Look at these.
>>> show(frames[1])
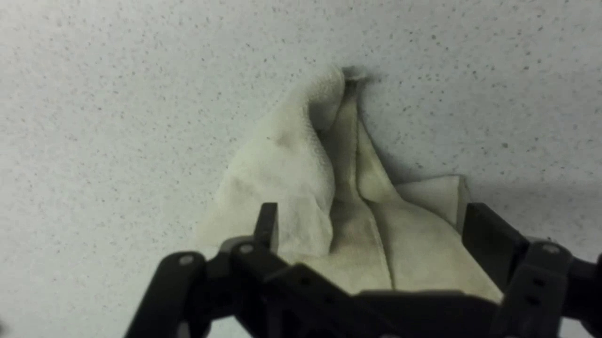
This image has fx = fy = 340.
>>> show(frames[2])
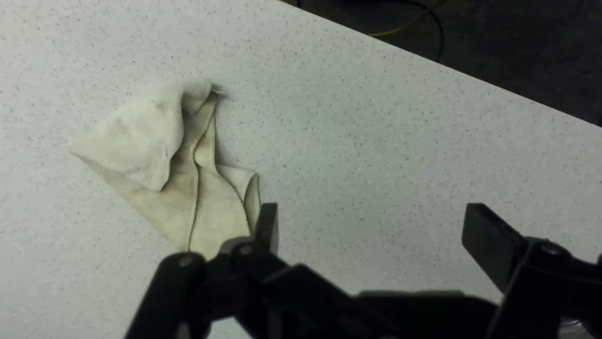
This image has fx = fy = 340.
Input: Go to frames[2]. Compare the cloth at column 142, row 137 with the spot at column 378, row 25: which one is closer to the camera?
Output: The closer one is the cloth at column 142, row 137.
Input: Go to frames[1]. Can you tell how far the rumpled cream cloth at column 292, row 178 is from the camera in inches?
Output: Looks like 8.3 in.
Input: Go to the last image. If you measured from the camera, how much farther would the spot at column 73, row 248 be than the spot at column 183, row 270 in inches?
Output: Roughly 11.2 in farther from the camera.
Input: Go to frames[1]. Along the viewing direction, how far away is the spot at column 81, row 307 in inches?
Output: Close to 13.1 in.
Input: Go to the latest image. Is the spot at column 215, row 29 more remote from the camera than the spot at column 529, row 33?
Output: No.
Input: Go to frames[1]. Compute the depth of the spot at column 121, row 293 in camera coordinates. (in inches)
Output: Close to 12.4 in.
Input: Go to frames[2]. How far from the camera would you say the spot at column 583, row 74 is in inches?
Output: I'd say 46.2 in.
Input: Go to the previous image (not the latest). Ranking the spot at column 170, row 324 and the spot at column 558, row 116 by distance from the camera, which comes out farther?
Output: It's the spot at column 558, row 116.
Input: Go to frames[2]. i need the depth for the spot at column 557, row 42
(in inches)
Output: Estimated at 45.1 in.
